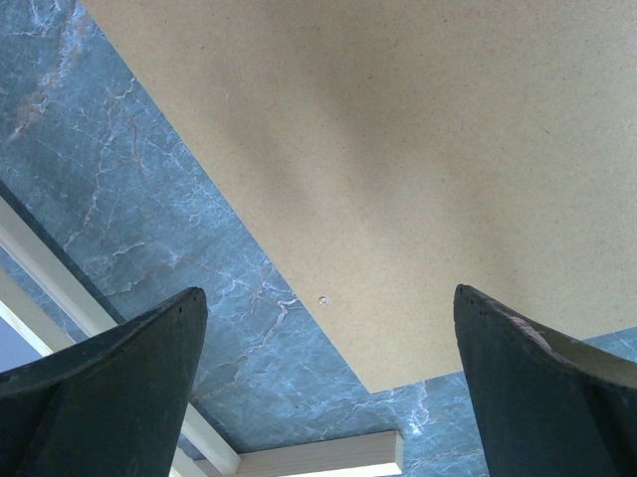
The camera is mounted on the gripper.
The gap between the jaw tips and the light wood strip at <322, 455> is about 19.8 centimeters.
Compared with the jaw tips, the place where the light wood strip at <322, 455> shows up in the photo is lower.
